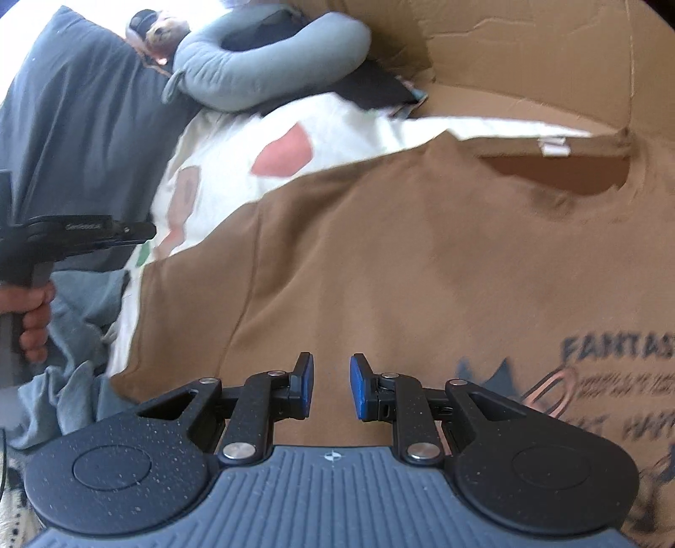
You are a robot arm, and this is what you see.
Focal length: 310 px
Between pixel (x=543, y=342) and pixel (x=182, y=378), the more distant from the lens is pixel (x=182, y=378).
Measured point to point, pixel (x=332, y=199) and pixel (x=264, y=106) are 194 millimeters apart.
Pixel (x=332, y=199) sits 273 millimeters from the camera.
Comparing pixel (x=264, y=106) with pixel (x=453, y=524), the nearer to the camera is pixel (x=453, y=524).
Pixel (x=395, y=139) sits 294 millimeters from the camera.
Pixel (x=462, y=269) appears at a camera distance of 197 millimeters.
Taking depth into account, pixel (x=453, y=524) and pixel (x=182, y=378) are 274 millimeters apart.
